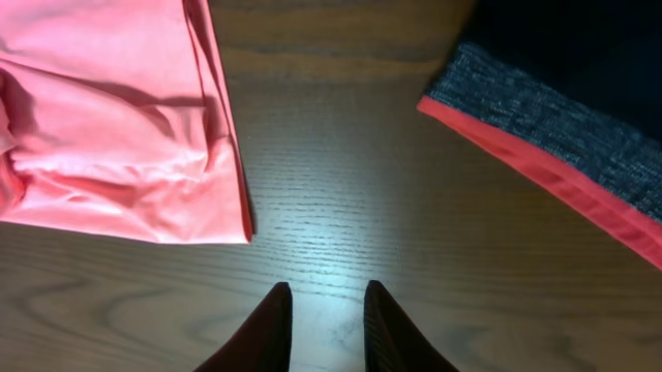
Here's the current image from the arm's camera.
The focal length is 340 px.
lateral gap from the gripper to the hemmed pink cloth at (631,226): Right 19 centimetres.
forward distance from the jaw tips along the tool axis to the hemmed pink cloth at (631,226): 11 centimetres.
